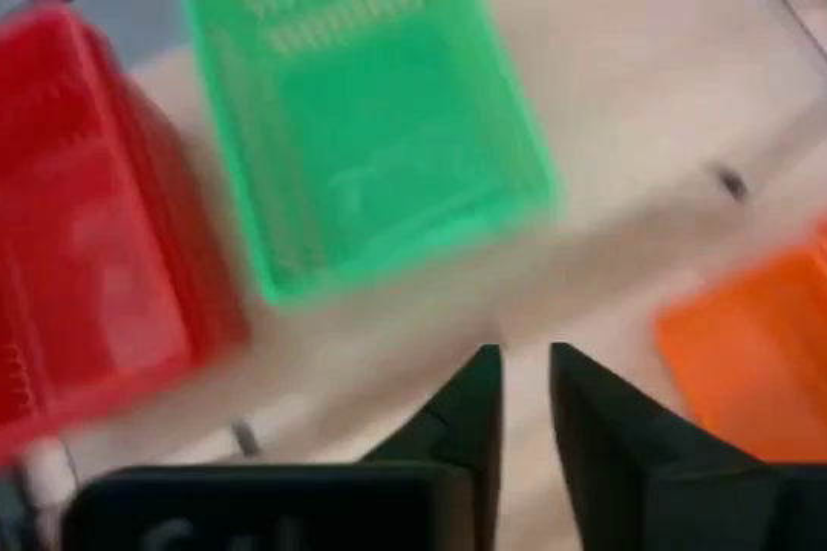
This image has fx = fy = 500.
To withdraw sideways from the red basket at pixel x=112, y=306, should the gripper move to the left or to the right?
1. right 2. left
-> 1. right
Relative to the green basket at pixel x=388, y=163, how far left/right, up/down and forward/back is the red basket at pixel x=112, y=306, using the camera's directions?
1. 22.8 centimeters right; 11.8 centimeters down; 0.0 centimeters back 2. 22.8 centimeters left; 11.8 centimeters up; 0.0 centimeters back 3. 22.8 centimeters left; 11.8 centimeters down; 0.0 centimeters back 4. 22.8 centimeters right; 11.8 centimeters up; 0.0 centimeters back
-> 3. 22.8 centimeters left; 11.8 centimeters down; 0.0 centimeters back
